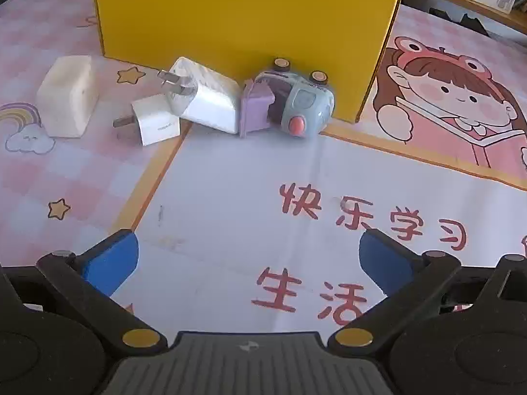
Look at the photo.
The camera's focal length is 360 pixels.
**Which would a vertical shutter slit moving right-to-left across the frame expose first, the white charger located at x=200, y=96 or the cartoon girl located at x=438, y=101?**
the cartoon girl

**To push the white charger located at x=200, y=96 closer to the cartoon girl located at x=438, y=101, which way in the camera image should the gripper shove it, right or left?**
right

